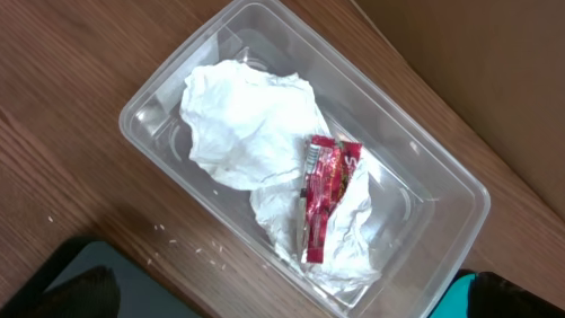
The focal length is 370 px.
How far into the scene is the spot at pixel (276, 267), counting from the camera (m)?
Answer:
roughly 0.405 m
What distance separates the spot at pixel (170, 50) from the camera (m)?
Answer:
roughly 0.426 m
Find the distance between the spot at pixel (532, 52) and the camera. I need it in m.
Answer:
roughly 0.352 m
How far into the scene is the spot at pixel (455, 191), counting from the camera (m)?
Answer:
roughly 0.379 m
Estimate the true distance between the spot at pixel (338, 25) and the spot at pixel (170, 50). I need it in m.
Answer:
roughly 0.213 m
